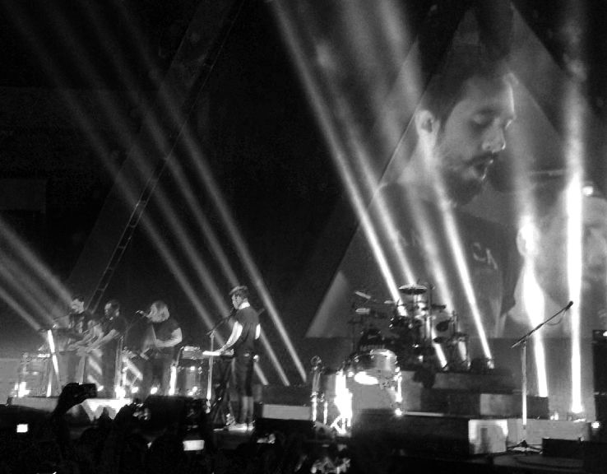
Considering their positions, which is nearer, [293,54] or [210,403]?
[210,403]

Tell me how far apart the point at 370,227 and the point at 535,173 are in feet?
9.14

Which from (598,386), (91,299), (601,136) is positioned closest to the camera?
(598,386)

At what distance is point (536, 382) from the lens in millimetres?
9922

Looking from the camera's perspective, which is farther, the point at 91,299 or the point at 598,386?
the point at 91,299

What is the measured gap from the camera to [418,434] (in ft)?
19.0

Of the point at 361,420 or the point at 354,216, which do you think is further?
the point at 354,216

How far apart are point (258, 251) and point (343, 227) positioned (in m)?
1.52

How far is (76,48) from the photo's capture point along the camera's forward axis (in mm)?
11781

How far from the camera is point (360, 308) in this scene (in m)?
10.8

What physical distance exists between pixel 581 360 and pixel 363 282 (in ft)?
11.7

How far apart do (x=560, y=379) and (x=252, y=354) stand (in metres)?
4.91

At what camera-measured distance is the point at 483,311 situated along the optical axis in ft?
34.2

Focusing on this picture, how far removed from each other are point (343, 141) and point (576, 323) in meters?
4.79

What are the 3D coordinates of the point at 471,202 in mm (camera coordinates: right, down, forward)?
(2702, -548, 10727)

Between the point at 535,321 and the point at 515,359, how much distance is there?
0.71 m

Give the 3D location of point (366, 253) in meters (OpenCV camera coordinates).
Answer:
(1.07, 0.29, 11.33)

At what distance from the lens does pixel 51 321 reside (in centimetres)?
1153

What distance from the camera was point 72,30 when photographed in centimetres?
1157

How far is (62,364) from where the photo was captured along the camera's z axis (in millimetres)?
9180

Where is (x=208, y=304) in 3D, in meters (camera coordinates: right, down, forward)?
(-1.64, 1.16, 11.56)

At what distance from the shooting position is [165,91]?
11.9 meters

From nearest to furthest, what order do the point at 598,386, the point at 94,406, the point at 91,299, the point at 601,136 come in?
1. the point at 598,386
2. the point at 94,406
3. the point at 601,136
4. the point at 91,299
